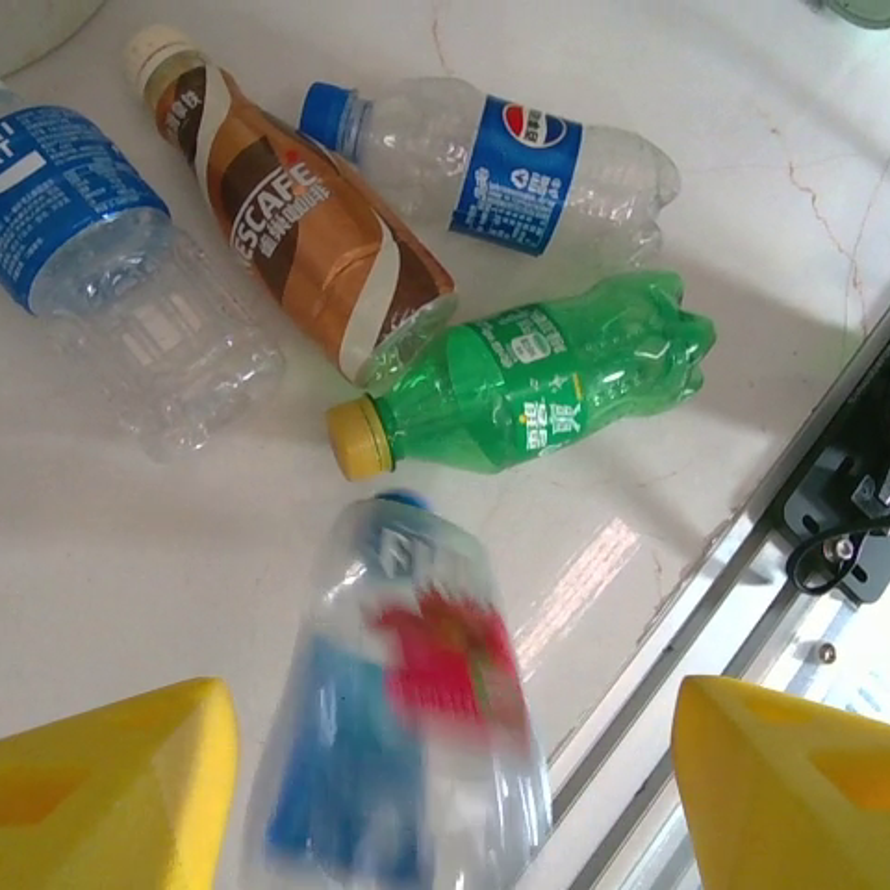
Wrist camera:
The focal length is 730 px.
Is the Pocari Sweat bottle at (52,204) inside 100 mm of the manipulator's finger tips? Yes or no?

No

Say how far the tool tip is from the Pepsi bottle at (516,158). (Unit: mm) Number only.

242

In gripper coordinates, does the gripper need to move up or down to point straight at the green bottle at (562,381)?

down

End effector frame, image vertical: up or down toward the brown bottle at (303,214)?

up

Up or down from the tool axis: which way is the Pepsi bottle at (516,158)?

up

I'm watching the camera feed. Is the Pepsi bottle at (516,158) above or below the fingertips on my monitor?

Above

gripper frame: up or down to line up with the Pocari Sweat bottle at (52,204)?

up

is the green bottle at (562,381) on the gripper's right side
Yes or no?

Yes

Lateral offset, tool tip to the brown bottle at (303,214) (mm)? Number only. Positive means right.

-53

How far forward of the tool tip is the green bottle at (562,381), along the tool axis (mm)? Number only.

186

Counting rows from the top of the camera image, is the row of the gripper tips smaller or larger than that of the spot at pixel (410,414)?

Larger

